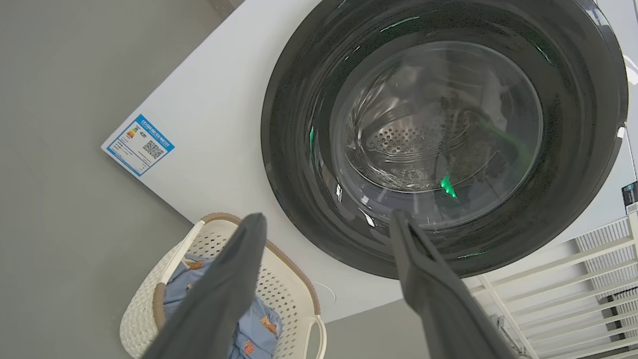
Going straight from the surface at <490, 295> to the surface at <440, 204> covers 1615 millimeters.
The camera sees the surface at <286, 191> at a depth of 492 millimeters.
Of the surface at <0, 230> and the surface at <440, 204>, nearest the camera position is the surface at <0, 230>.
Measured from the camera, the closer of the surface at <630, 244> and the surface at <490, 295> is the surface at <630, 244>.
Looking at the surface at <153, 289> and the surface at <52, 51>, what sits nearer the lens is the surface at <153, 289>.
